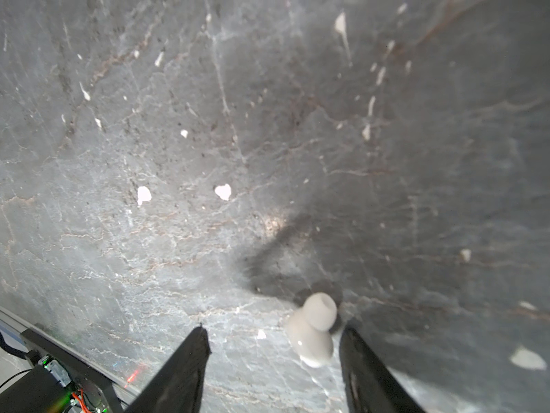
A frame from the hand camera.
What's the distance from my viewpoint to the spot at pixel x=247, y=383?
Around 139 millimetres.
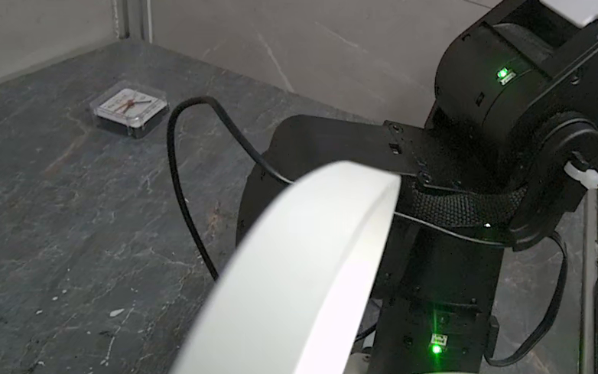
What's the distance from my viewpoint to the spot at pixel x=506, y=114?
Around 191 millimetres.
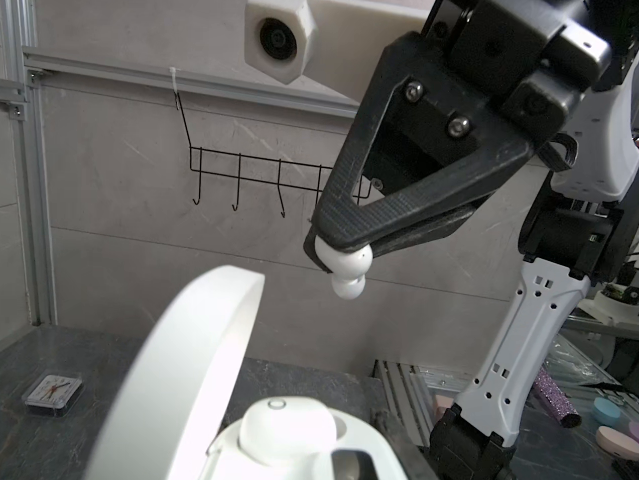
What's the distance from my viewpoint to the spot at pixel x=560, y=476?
Around 539 millimetres.
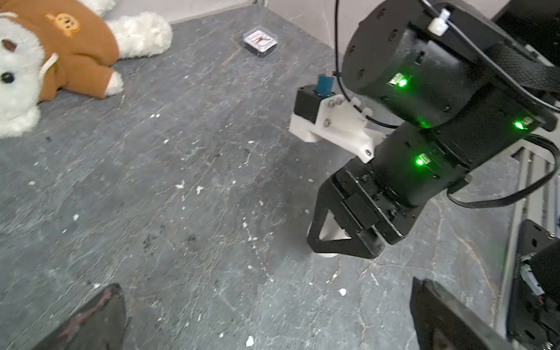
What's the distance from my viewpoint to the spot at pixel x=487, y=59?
Around 158 millimetres.
